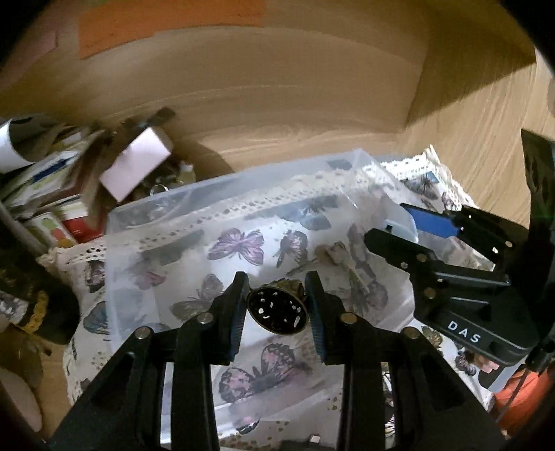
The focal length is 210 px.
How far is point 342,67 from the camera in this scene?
23.1 centimetres

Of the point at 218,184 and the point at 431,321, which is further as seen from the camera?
the point at 218,184

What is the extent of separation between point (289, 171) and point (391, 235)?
116 millimetres

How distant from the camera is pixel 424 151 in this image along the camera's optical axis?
0.319 meters

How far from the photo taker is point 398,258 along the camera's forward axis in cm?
11.6

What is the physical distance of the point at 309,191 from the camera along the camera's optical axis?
266 mm

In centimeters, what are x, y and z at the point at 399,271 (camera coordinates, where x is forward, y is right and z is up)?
(20.5, 13.4, -5.2)

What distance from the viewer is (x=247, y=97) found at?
0.226 metres

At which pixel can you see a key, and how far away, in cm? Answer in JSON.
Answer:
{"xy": [342, 262], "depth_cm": 20.8}

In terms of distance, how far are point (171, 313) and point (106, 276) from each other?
75 millimetres

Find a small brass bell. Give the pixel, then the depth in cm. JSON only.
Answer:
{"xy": [278, 309], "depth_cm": 10.1}

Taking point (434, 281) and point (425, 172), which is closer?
point (434, 281)

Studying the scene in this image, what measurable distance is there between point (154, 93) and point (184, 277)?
7.83 inches

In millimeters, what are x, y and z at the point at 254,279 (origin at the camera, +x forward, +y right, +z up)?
(189, -22, -50)

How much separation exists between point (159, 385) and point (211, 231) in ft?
0.594

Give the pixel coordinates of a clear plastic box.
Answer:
[222,194]

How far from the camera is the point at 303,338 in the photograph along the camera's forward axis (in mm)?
156

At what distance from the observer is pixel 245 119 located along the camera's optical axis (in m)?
0.248

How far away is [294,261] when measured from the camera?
0.205 metres

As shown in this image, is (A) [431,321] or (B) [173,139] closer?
(A) [431,321]
